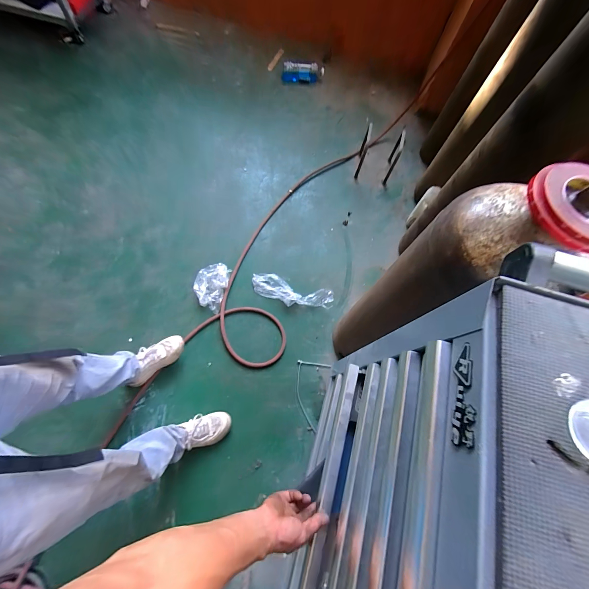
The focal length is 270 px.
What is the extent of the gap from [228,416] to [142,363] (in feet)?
1.337

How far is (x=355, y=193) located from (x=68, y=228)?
1692mm

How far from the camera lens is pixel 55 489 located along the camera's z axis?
47.9cm

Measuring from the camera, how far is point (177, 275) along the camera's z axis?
4.472ft

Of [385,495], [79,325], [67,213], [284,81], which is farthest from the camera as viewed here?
[284,81]

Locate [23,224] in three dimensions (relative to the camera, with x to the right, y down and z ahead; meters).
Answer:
(-1.495, -0.385, 1.474)

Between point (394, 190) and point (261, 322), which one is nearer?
point (261, 322)

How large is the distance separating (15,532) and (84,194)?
1.667 metres

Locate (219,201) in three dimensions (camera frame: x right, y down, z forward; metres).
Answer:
(-0.465, -0.578, 1.660)

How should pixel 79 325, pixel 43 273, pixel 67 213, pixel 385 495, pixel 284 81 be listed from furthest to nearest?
pixel 284 81 → pixel 67 213 → pixel 43 273 → pixel 79 325 → pixel 385 495

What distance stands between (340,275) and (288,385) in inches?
23.71

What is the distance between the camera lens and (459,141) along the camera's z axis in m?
1.289

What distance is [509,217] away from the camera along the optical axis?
1.348ft

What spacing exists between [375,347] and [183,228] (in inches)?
51.40

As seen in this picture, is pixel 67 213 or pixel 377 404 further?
pixel 67 213

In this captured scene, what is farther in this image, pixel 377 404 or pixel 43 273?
pixel 43 273

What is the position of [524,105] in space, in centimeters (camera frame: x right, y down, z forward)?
(67.1, -55.2, 78.1)

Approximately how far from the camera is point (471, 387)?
256mm

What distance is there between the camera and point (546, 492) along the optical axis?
0.207 m

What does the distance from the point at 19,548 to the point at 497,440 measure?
26.82 inches

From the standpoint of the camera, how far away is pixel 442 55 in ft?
5.336

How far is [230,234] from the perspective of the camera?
1.520m

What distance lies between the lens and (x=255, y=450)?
3.620ft
